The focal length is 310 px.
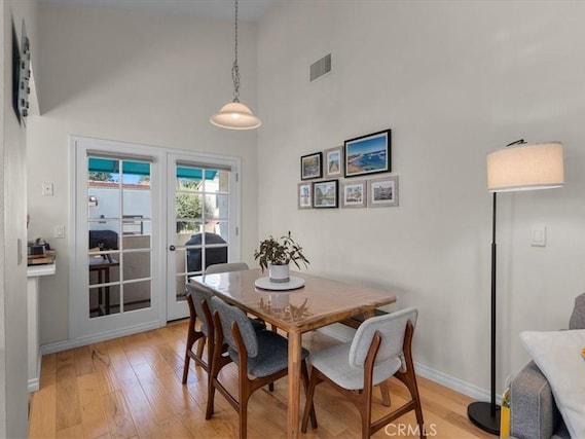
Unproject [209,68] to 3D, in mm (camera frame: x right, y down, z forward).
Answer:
(-1056, -1923, 4013)

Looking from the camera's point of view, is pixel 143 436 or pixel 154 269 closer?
pixel 143 436

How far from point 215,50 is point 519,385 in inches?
174

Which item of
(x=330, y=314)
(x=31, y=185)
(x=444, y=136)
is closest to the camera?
(x=330, y=314)

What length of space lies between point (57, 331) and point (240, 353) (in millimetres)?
2441

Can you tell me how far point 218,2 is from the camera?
144 inches

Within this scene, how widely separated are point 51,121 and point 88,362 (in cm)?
228

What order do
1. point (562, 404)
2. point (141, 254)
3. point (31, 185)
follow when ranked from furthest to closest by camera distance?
point (141, 254), point (31, 185), point (562, 404)

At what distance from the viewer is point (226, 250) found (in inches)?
167

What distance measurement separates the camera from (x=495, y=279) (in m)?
1.91

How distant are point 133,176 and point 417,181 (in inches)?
116

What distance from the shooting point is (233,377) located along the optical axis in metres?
2.52

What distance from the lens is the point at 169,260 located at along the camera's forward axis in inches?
147

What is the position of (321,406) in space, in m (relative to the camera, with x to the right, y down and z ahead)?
(0.20, 1.28, 2.15)

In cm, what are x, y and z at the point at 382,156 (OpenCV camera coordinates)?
(81, -56, 279)

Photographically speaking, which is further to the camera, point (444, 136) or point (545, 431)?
point (444, 136)

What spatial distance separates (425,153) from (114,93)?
3.20 m

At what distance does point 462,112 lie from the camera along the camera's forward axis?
2.26 m

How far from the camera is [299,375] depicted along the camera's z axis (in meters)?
1.61

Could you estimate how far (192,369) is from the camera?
2.70 m

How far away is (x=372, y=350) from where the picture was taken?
4.93ft

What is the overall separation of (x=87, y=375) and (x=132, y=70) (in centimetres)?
306
